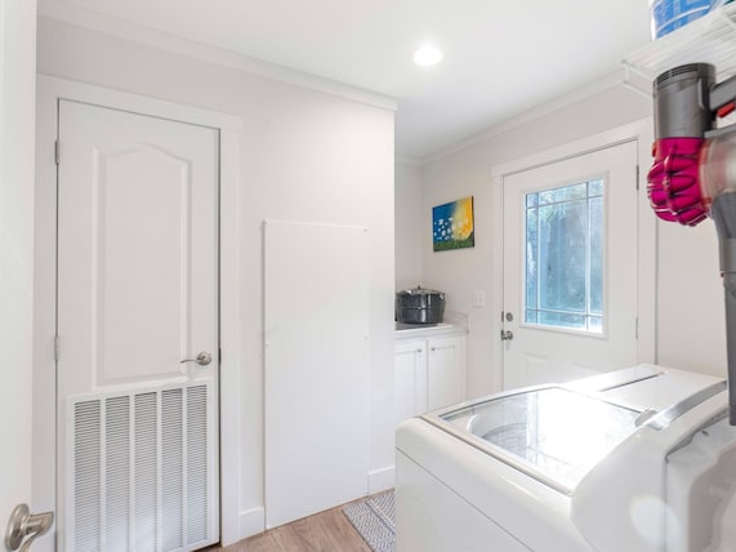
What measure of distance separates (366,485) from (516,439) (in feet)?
5.01

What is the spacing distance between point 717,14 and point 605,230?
1.75 metres

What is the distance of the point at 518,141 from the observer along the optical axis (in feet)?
8.35

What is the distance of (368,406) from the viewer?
2.27 meters

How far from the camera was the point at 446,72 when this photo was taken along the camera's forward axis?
204cm

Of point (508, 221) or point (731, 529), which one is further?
point (508, 221)

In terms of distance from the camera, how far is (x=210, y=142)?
189cm

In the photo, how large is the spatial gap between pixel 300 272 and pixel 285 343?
0.38m

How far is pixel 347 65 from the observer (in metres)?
1.99

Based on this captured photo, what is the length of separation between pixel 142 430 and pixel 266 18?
186 cm

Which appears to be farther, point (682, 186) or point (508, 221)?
point (508, 221)

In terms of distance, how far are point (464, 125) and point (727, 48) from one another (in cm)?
225

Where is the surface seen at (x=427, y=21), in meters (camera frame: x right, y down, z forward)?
(0.26, -1.09, 1.63)

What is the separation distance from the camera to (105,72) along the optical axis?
1.68 meters

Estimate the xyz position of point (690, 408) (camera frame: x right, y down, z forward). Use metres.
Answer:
(0.53, 0.22, 0.61)

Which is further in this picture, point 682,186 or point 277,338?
point 277,338

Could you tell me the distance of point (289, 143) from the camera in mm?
2070

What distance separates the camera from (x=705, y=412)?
574mm

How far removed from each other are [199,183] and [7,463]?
1.47 metres

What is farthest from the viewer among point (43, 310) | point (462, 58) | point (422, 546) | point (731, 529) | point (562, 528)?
point (462, 58)

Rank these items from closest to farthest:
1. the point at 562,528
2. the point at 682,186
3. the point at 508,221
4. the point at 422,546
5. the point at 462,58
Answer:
the point at 682,186 → the point at 562,528 → the point at 422,546 → the point at 462,58 → the point at 508,221

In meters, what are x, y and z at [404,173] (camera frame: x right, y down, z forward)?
(0.34, -0.94, 3.51)

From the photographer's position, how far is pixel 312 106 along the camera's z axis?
213 cm
